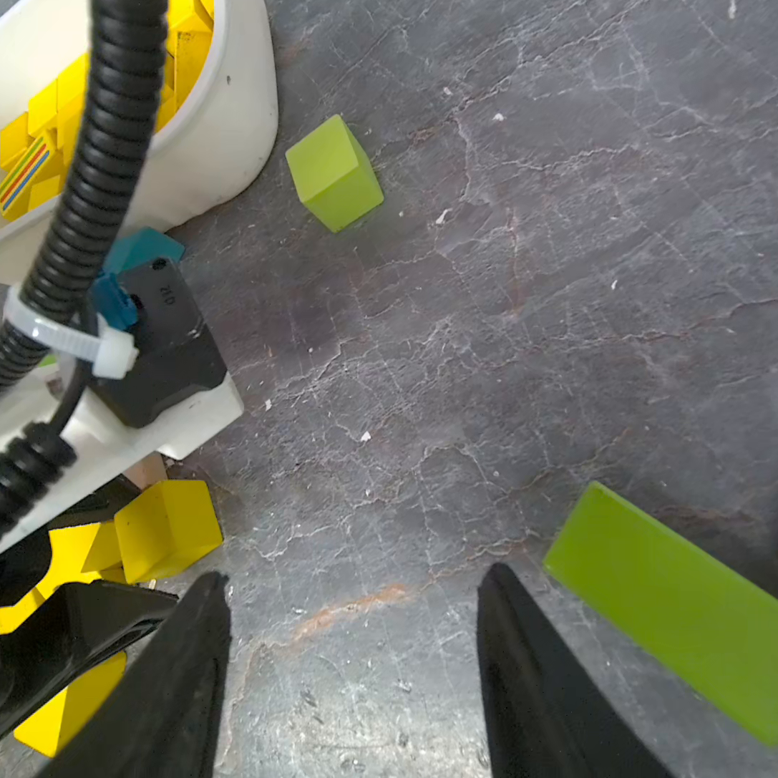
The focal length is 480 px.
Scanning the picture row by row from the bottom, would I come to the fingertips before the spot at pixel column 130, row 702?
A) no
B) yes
A) no
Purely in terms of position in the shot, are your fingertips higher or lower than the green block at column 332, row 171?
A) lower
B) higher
A) lower
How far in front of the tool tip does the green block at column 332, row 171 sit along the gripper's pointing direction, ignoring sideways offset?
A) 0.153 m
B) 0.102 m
A) 0.153 m
